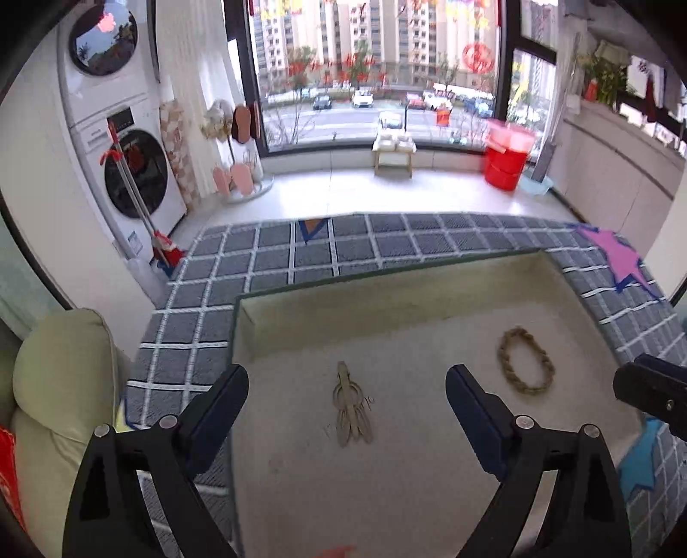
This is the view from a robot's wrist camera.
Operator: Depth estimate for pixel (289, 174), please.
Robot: Around 67.4 inches.
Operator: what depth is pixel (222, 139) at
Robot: Depth: 50.7 inches.
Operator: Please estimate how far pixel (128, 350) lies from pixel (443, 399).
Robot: roughly 39.4 inches
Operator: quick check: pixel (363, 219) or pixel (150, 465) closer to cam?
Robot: Pixel (150, 465).
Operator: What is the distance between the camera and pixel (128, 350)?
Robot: I'd say 27.1 inches.
